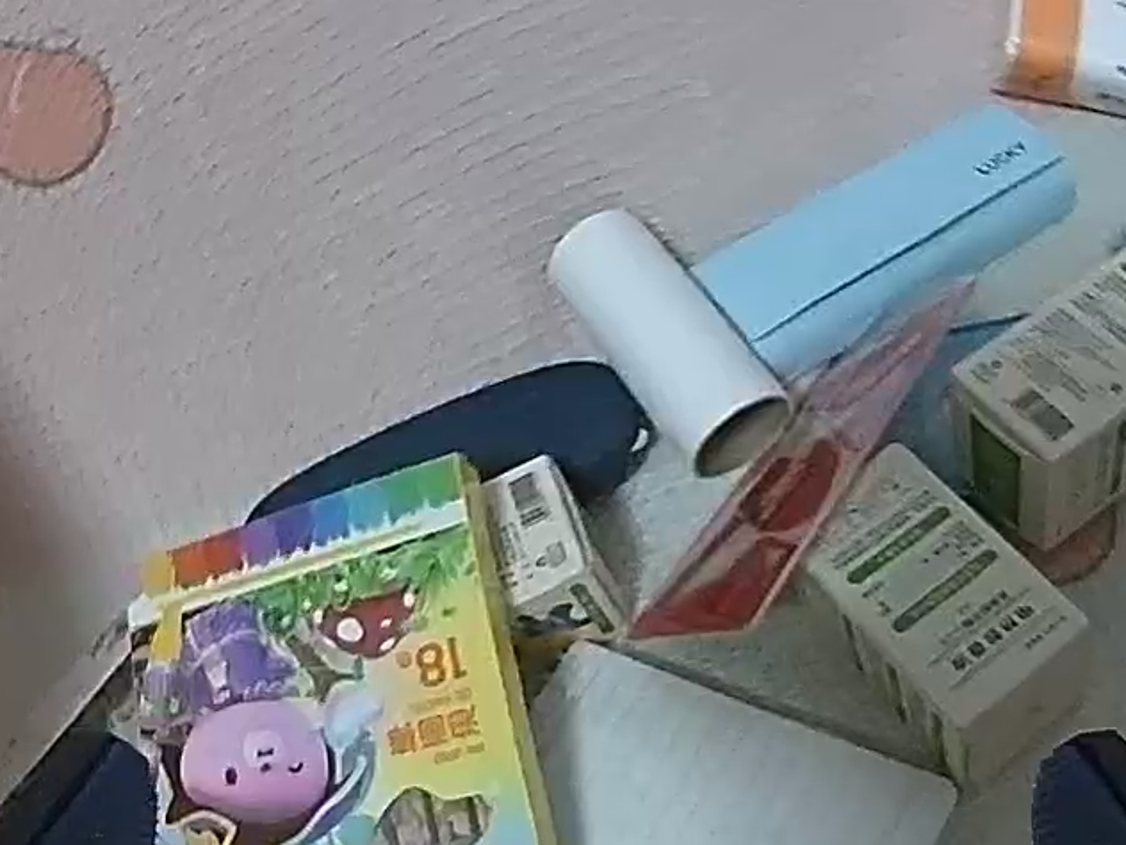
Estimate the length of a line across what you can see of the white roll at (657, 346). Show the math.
Real size ≈ 3.8 cm
Edges: (622, 375), (713, 303)
Apparent size = √((713 − 622)² + (375 − 303)²) = 116 px
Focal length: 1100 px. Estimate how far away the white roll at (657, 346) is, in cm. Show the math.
Distance from the camera = focal length × real size / apparent size = 1100 × 3.8 / 116 = 36.0 cm
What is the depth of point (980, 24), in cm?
42.2
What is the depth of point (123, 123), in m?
0.369
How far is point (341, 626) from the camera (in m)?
0.300
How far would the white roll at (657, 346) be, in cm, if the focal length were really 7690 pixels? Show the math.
Distance from the camera = focal length × real size / apparent size = 7690 × 3.8 / 116 = 251.9 cm
